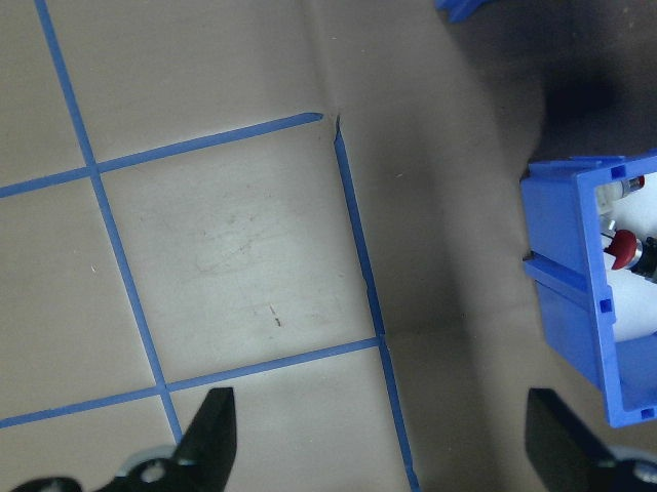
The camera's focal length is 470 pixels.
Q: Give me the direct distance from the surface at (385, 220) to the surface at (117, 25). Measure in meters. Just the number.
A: 0.312
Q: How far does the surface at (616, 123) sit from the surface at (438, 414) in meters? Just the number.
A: 0.346
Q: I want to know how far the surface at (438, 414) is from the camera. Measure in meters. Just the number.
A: 0.515
